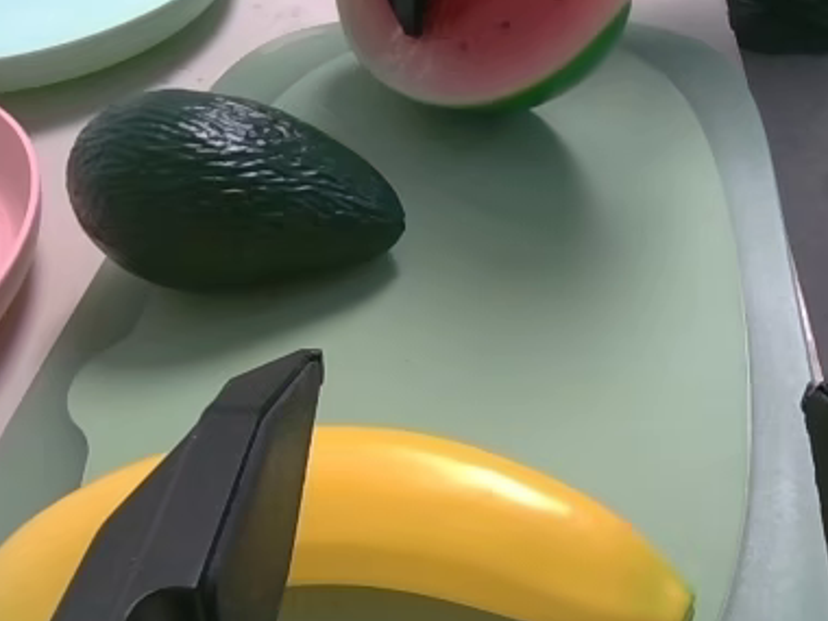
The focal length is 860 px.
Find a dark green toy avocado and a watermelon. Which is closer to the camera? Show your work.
Dark green toy avocado: pixel (203, 190), depth ≈ 22.1 cm
Watermelon: pixel (519, 22), depth ≈ 26.5 cm
Compare the depths: 22.1 < 26.5
Answer: dark green toy avocado
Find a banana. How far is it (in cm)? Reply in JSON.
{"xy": [417, 513], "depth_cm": 16.6}
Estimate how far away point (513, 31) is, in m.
0.266
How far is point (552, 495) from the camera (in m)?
0.171
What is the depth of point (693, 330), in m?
0.234
